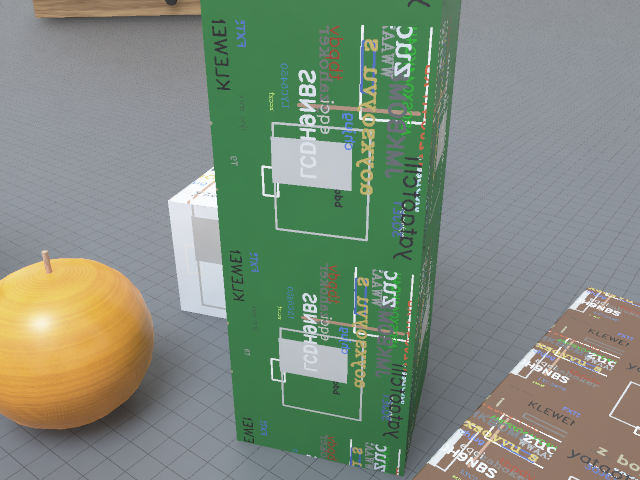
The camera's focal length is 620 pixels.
Query: In three-dimensional space, how far apart are the spot at pixel (332, 134) and the spot at pixel (427, 240)?
A) 8 cm
B) 4 cm
C) 6 cm
Result: C
Query: The spot at pixel (332, 134) or the spot at pixel (46, 315), farther from camera?
A) the spot at pixel (332, 134)
B) the spot at pixel (46, 315)
Result: B
Query: the depth at the spot at pixel (336, 477)?
A) 26 cm
B) 6 cm
C) 12 cm
D) 3 cm
Result: A
Query: I want to know how far the spot at pixel (433, 60) is from the spot at pixel (274, 209).
A) 5 cm
B) 8 cm
Result: B
Query: How far is the spot at pixel (274, 209) from me, looking through this camera?
A) 5 cm
B) 13 cm
C) 8 cm
D) 22 cm
Result: D
